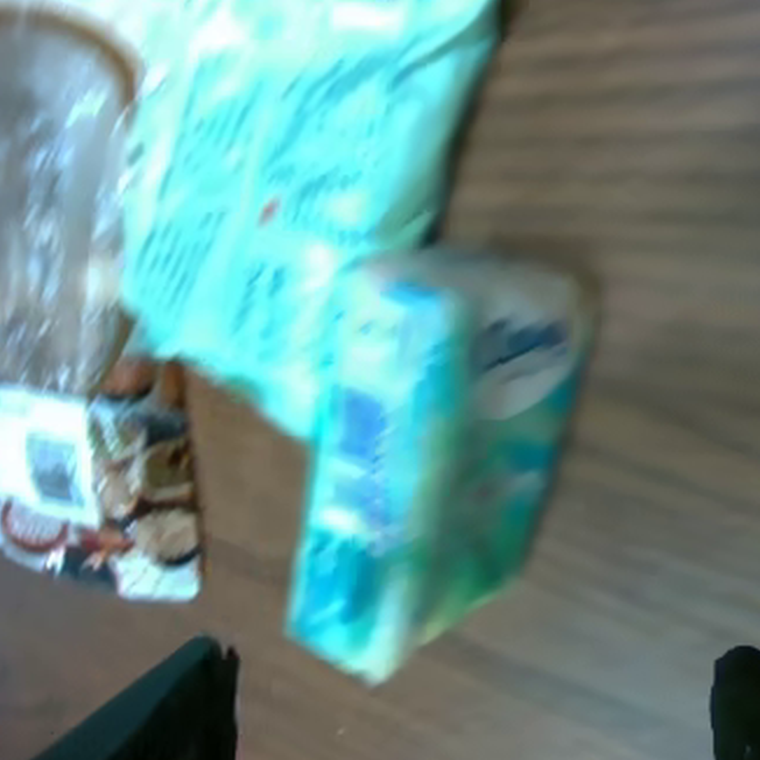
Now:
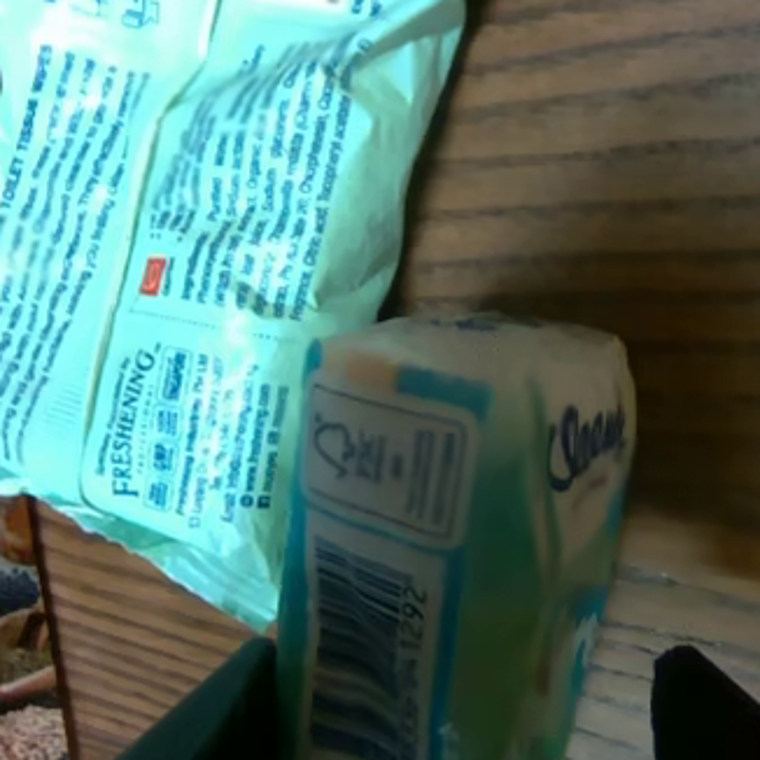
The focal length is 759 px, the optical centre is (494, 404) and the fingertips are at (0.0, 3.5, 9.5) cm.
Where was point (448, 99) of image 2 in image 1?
[479, 92]
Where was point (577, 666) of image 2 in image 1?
[525, 502]
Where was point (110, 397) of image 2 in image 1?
[237, 292]
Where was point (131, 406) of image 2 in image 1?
[249, 299]
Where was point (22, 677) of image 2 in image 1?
[169, 488]
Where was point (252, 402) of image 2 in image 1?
[327, 300]
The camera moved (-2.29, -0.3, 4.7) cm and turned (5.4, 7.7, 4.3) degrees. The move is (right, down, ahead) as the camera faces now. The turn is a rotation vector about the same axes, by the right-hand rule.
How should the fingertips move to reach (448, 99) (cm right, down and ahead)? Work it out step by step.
Match in image 1: (479, 92)
Lens distortion: small
Without the rotation = (479, 92) rotated by (-5.4, -7.7, -4.3) degrees = (358, 175)
Parallax in x = 358 − 448 = -90 px
Pixels from centre = 358 − 494 = -136 px
Depth = (focal length × move right − pixels from centre × move ahead) / parallax = (759 × (-2.29) − (-136) × 4.7) / (-90) = (-1738.11 − (-639.2)) / (-90) = -1098.91 / (-90) = 12.2 cm
Right of the camera = (x − centre x) × depth / focal length = (448 − 494) × 12.2 / 759 = -0.7 cm
Down from the camera = (y − centre y) × depth / focal length = (99 − 404) × 12.2 / 759 = -4.9 cm
From the fingertips = (right, down, depth) − fingertips = (-0.7, -4.9, 12.2) − (0.0, 3.5, 9.5) = (-0.7, -8.4, 2.7) cm
Is that point where the fingertips would close? no
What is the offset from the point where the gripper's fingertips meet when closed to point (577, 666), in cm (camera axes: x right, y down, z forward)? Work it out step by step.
Match in image 1: (525, 502)
Lens distortion: small
Without the rotation = (525, 502) rotated by (-5.4, -7.7, -4.3) degrees = (433, 577)
Parallax in x = 433 − 577 = -144 px
Pixels from centre = 433 − 494 = -61 px
Depth = (focal length × move right − pixels from centre × move ahead) / parallax = (759 × (-2.29) − (-61) × 4.7) / (-144) = (-1738.11 − (-286.7)) / (-144) = -1451.41 / (-144) = 10.1 cm
Right of the camera = (x − centre x) × depth / focal length = (577 − 494) × 10.1 / 759 = 1.1 cm
Down from the camera = (y − centre y) × depth / focal length = (666 − 404) × 10.1 / 759 = 3.5 cm
From the fingertips = (right, down, depth) − fingertips = (1.1, 3.5, 10.1) − (0.0, 3.5, 9.5) = (1.1, 0.0, 0.6) cm
Is that point where the fingertips would close? maybe
